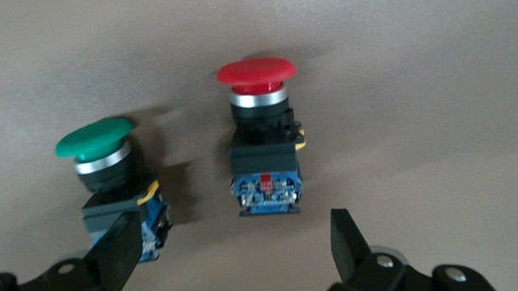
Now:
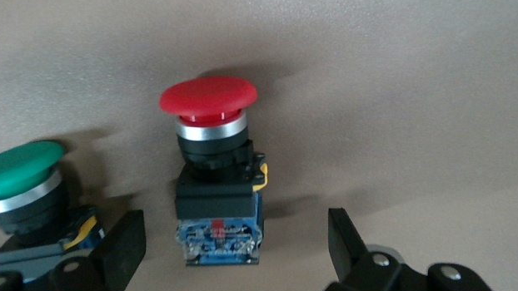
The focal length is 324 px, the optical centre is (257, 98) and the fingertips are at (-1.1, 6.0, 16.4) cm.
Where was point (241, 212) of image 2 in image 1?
[285, 167]
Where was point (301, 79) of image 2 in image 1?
[329, 58]
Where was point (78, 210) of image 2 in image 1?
[143, 176]
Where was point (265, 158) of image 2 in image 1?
[301, 125]
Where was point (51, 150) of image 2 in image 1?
[121, 125]
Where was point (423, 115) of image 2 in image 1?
[434, 86]
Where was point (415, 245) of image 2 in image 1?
[431, 202]
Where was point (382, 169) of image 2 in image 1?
[400, 134]
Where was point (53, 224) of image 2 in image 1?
[127, 185]
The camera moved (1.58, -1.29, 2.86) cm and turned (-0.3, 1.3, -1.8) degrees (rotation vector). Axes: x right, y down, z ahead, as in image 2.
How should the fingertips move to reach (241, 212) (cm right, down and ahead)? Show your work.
Same point in image 1: (285, 167)
Lens distortion: small
Corrected for the turn = (285, 167) rotated by (0.3, -1.3, 1.8) degrees = (275, 166)
Disparity in y = 166 − 212 = -46 px
Pixels from centre = 166 − 98 = 68 px
Depth = (focal length × move down − pixels from centre × move ahead) ÷ disparity = (324 × (-1.29) − 68 × 2.86) ÷ (-46) = (-417.96 − 194.48) ÷ (-46) = -612.44 ÷ (-46) = 13.3 cm
Right of the camera = (x − centre x) × depth ÷ focal length = (241 − 257) × 13.3 ÷ 324 = -0.7 cm
Down from the camera = (y − centre y) × depth ÷ focal length = (212 − 98) × 13.3 ÷ 324 = 4.7 cm
Offset = (right, down, depth) − fingertips = (-0.7, 4.7, 13.3) − (-1.1, 6.0, 16.4) = (0.4, -1.3, -3.1) cm
Between the fingers? maybe
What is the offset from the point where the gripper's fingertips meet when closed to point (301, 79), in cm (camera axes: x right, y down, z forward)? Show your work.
Same point in image 1: (329, 58)
Lens distortion: small
Corrected for the turn = (329, 58) rotated by (0.3, -1.3, 1.8) degrees = (323, 59)
Disparity in x = 323 − 301 = 22 px
Pixels from centre = 323 − 257 = 66 px
Depth = (focal length × move right − pixels from centre × move ahead) ÷ disparity = (324 × 1.58 − 66 × 2.86) ÷ 22 = (511.92 − 188.76) ÷ 22 = 323.16 ÷ 22 = 14.7 cm
Right of the camera = (x − centre x) × depth ÷ focal length = (301 − 257) × 14.7 ÷ 324 = 2.0 cm
Down from the camera = (y − centre y) × depth ÷ focal length = (79 − 98) × 14.7 ÷ 324 = -0.9 cm
Offset = (right, down, depth) − fingertips = (2.0, -0.9, 14.7) − (-1.1, 6.0, 16.4) = (3.1, -6.9, -1.7) cm
Between the fingers? no
